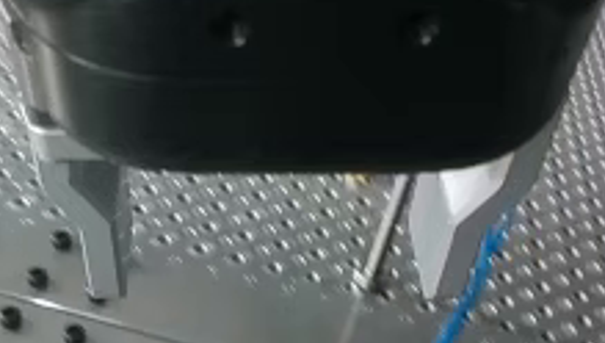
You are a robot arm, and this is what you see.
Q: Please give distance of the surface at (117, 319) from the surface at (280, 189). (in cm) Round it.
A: 15
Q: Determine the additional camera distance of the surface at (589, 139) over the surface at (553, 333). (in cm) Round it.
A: 19
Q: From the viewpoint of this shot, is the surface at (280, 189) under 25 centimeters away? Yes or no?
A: no
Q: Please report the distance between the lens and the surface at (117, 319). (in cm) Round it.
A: 38
